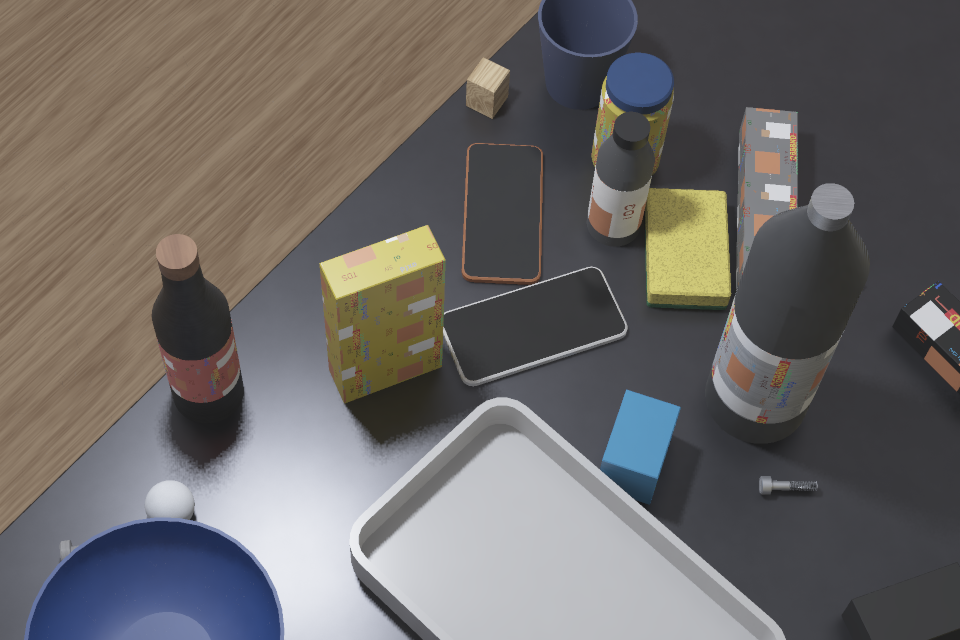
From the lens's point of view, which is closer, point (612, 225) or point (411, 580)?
point (411, 580)

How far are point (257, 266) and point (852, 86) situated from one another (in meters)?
1.063

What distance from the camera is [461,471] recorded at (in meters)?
1.454

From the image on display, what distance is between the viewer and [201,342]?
4.424ft

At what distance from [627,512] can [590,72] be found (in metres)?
0.408

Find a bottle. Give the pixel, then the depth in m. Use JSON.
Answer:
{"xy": [621, 182], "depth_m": 1.476}

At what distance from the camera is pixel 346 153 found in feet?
8.442

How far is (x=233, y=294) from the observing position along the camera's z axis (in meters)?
2.453

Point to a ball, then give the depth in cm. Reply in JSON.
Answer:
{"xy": [170, 501], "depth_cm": 139.3}

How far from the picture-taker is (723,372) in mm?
1425

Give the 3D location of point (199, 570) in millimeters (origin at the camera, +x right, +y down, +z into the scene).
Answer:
(-222, 198, 1387)

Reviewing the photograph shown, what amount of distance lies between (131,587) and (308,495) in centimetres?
16.0

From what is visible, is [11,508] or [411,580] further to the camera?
[11,508]

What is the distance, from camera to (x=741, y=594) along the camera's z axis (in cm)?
137.3

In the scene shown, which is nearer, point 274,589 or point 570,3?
point 274,589

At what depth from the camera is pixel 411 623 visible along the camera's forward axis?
54.31 inches

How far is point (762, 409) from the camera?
4.667 feet

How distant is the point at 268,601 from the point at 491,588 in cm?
18.0

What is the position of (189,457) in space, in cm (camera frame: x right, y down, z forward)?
(-24.1, 11.4, 145.5)
